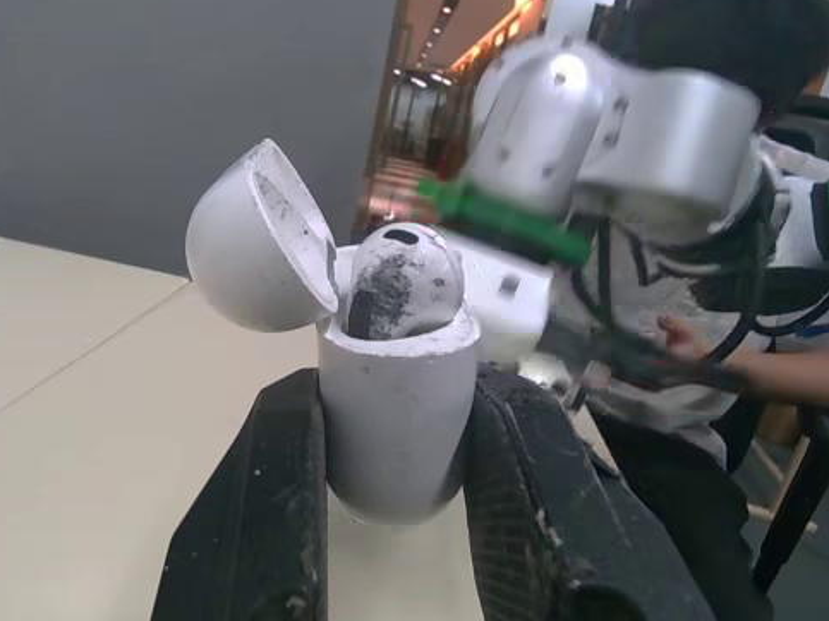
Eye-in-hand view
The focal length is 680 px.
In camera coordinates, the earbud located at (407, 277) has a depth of 8.0 centimeters.
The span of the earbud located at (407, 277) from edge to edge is 1.4 centimeters.
